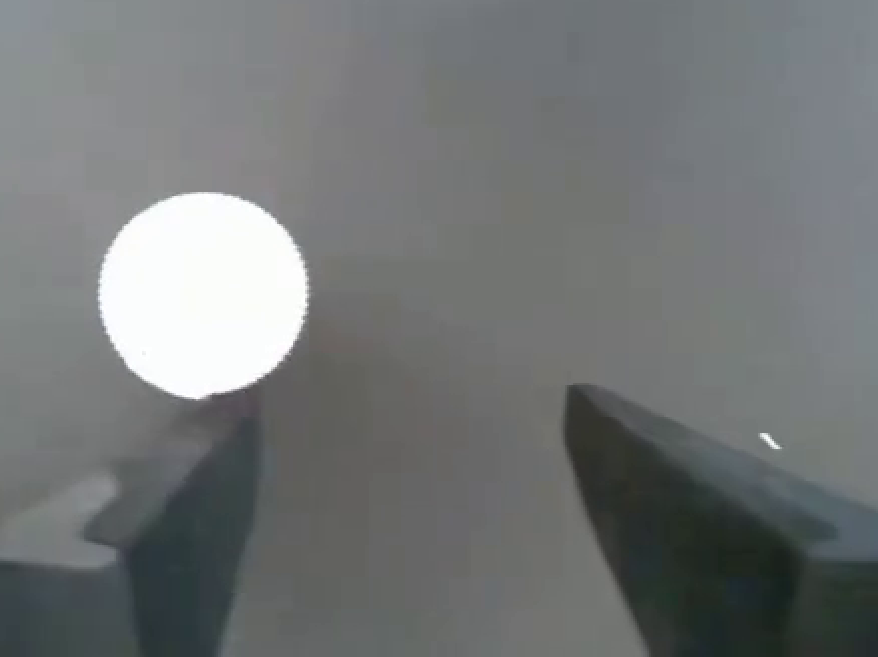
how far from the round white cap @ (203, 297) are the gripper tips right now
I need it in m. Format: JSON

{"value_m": 0.039}

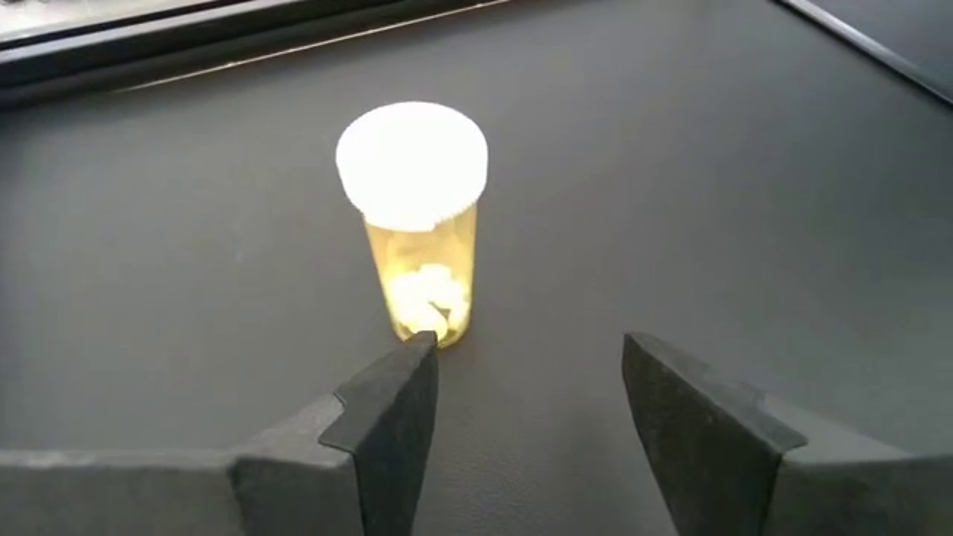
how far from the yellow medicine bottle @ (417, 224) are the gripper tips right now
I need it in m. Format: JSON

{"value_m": 0.039}

